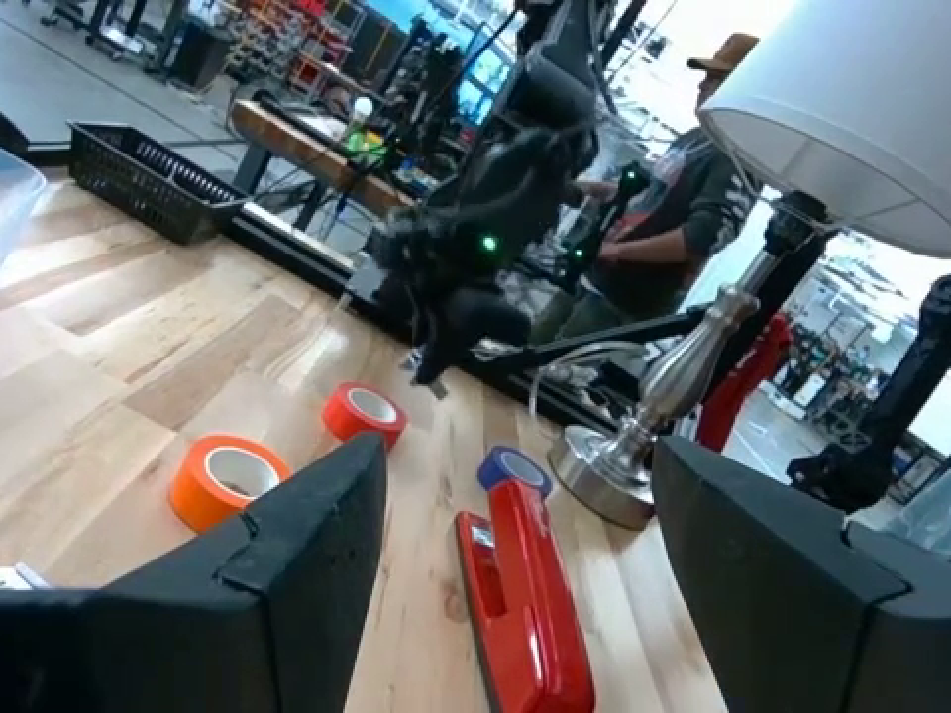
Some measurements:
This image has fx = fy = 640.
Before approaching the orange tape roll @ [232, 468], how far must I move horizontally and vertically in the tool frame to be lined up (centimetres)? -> Left 14.3 cm, down 12.6 cm
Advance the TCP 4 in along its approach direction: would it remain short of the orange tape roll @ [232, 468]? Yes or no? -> Yes
